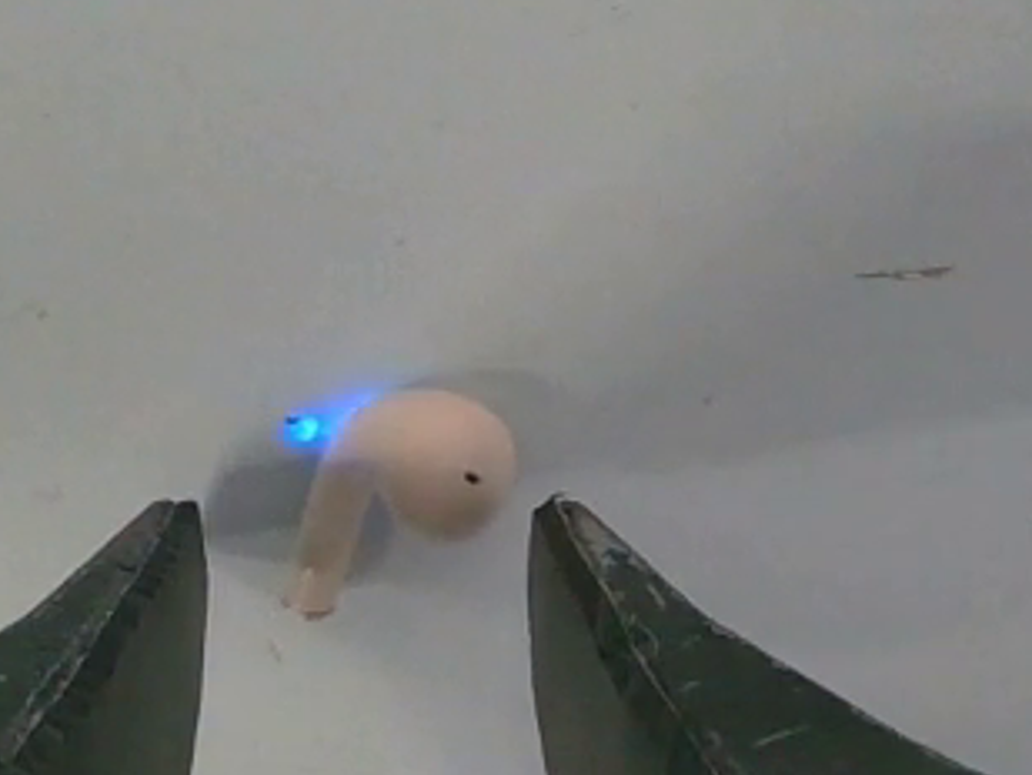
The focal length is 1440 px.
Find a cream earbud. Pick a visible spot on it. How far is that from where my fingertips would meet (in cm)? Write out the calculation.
Where the fingertips would meet: at (364, 526), depth ≈ 14.9 cm
Cream earbud: at (422, 452), depth ≈ 15.3 cm
Forward = object depth − fingertip depth = 15.3 − 14.9 = 0.4 cm
Right of the fingertips ≈ 0.6 cm
Down from the fingertips ≈ -0.7 cm
Straight-line distance = √(forward² + right² + down²) = √(0.4² + 0.6² + (-0.7)²) = 1.0 cm
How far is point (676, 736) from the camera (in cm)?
8.4
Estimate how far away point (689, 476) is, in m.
0.160
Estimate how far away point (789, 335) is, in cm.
15.4
